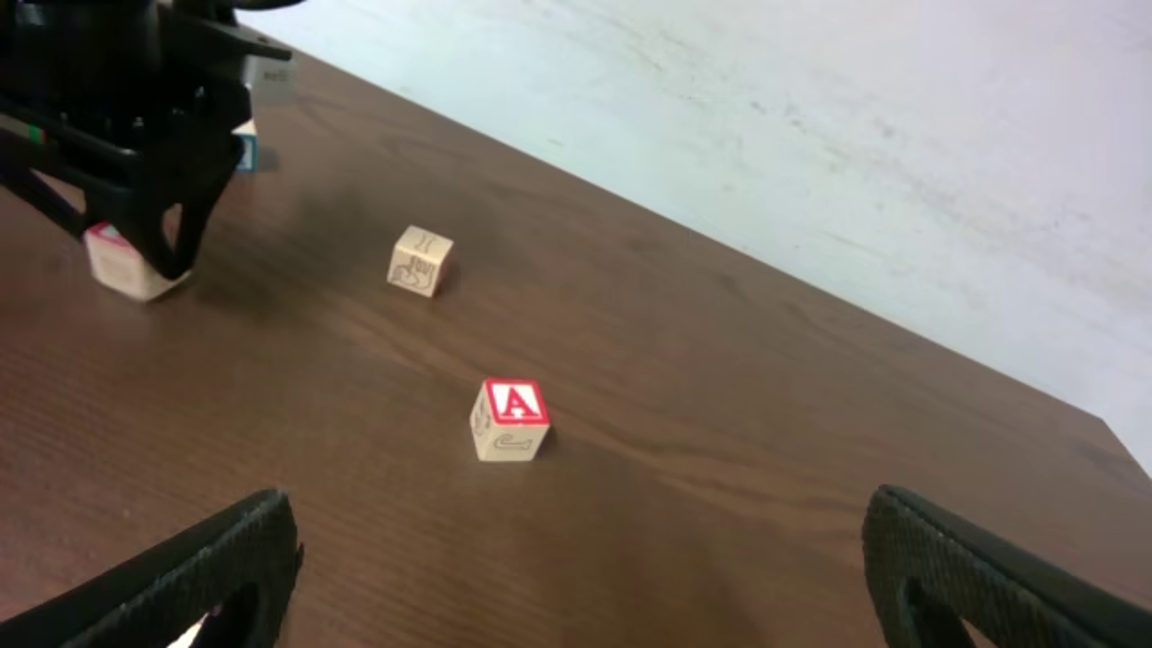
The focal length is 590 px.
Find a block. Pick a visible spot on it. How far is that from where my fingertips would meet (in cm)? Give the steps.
Where the fingertips would meet: at (569, 536), depth: about 9.5 cm
Block: at (510, 413), depth: about 28.8 cm
Ahead = object depth - fingertip depth = 28.8 - 9.5 = 19.3 cm
Right of the fingertips: about -2.9 cm
Down from the fingertips: about 1.0 cm
Total distance = sqrt(ahead^2 + right^2 + down^2) = sqrt(19.3^2 + (-2.9)^2 + 1.0^2) = 19.5 cm
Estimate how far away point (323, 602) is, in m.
0.221
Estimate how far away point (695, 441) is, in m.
0.365
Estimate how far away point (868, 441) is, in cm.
43.5
